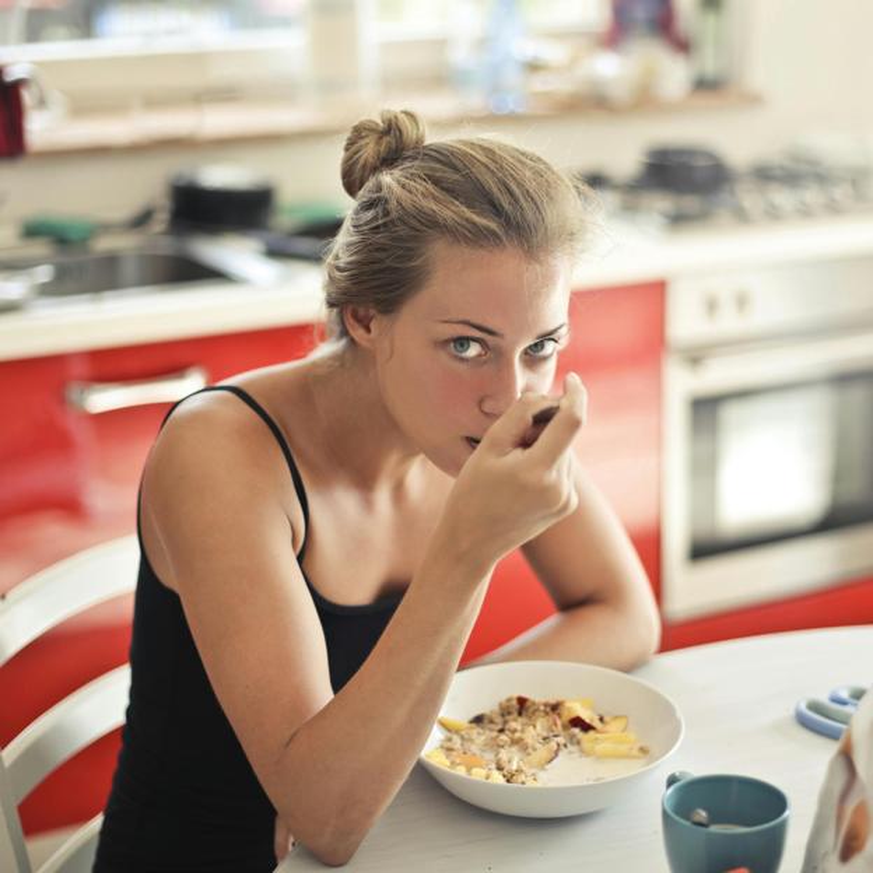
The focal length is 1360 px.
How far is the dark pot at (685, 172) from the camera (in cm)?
252.7
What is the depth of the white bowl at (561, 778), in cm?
109.9
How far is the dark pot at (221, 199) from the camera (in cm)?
239.6
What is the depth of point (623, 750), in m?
1.072
